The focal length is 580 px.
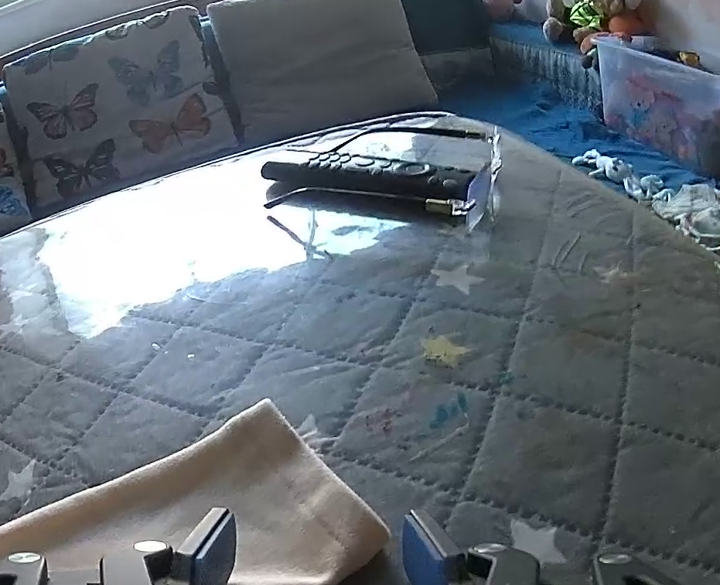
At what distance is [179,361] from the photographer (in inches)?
10.51

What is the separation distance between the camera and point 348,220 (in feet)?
1.212

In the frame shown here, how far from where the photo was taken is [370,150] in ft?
1.405

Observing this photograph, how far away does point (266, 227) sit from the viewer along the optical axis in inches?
14.72

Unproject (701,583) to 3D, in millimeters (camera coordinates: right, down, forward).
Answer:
(116, 89, 146)

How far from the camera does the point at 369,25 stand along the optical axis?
163.6 centimetres

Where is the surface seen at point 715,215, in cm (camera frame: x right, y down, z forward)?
(62.9, -16.0, 87.4)

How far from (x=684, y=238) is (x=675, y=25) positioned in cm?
134.9

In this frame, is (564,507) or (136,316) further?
(136,316)

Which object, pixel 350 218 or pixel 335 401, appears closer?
pixel 335 401

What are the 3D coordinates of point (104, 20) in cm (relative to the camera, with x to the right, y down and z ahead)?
(-98.3, -113.2, 195.6)

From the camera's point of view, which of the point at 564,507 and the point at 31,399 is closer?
the point at 564,507

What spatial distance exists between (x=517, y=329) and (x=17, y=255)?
38.1cm

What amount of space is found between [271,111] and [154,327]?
57.23 inches

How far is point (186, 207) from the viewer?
1.386ft

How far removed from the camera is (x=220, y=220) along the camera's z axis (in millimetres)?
393

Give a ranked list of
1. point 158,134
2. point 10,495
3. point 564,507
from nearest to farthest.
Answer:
point 564,507
point 10,495
point 158,134

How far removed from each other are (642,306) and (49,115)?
1636mm

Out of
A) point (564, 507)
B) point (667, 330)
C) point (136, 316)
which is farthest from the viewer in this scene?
point (136, 316)

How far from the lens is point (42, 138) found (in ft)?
4.724

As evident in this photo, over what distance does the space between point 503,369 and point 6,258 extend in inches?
15.41

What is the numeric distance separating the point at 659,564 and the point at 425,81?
5.621ft

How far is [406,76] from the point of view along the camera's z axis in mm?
1678
